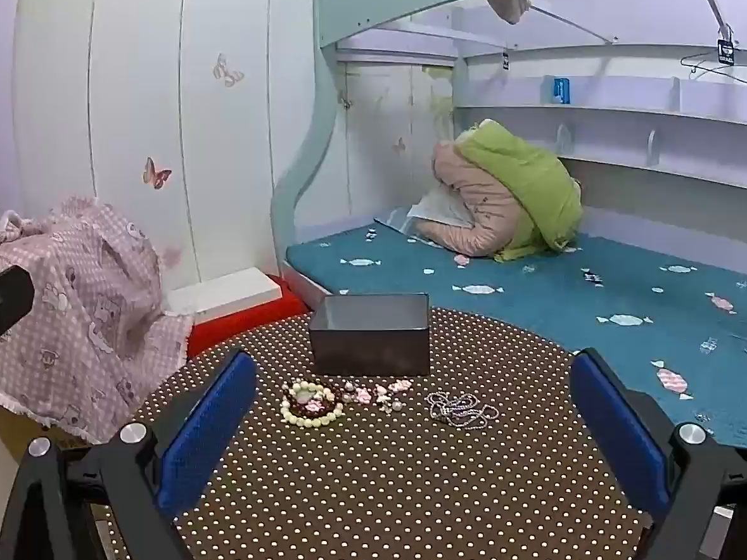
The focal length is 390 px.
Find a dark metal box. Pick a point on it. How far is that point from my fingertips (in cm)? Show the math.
Where the fingertips would meet: pixel (415, 350), depth ≈ 12.9 cm
Dark metal box: pixel (357, 334), depth ≈ 44.1 cm
Forward = object depth − fingertip depth = 44.1 − 12.9 = 31.2 cm
Right of the fingertips ≈ -6.4 cm
Down from the fingertips ≈ 6.9 cm
Distance = √(forward² + right² + down²) = √(31.2² + (-6.4)² + 6.9²) = 32.6 cm
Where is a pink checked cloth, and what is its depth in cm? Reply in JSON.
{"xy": [94, 345], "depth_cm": 65.5}
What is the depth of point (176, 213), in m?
1.406
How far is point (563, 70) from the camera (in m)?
1.685
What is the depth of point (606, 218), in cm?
169.9
